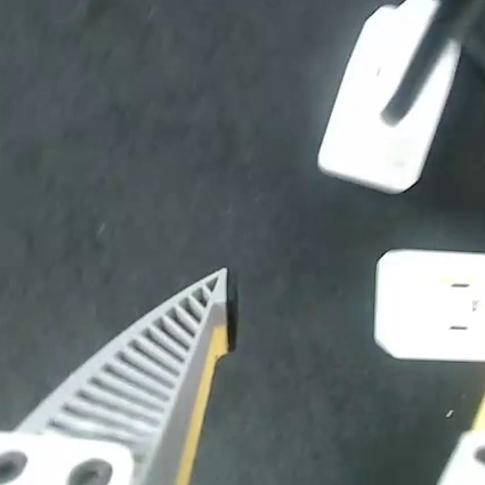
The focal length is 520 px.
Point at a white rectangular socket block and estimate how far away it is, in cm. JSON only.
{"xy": [431, 302], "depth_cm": 15.0}
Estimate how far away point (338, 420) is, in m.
0.172
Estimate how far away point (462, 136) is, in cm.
17.1
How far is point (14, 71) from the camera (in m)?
0.186
